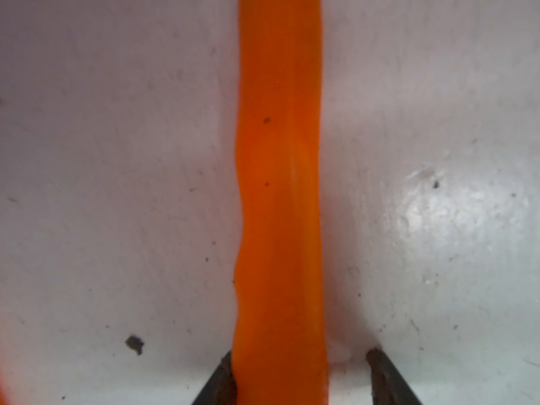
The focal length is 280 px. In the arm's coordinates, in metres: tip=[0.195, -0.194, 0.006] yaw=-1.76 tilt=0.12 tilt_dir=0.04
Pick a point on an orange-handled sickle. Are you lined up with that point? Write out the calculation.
Orange-handled sickle: pixel (280, 367)
Where the gripper would land: (301, 366)
Offset right in the image ≈ -0.005 m
Offset up in the image ≈ 0.017 m
Image right, in the arm's axes = (cos(yaw), sin(yaw)) = (cos(-1.76), sin(-1.76)) = (-0.188, -0.982)
Image up, in the arm's axes = (-sin(yaw), cos(yaw)) = (0.982, -0.188)
Move = offset right × image right + offset up × image up = -0.005 × (-0.188, -0.982) + 0.017 × (0.982, -0.188) = (0.018, 0.002) m
New position = tip + move = (0.195, -0.194) + (0.018, 0.002) = (0.213, -0.192) m
Length of the move = √(0.018² + 0.002²) = 0.018 m
Lined up (within 0.02 m)? 0.018 < 0.02, so yes
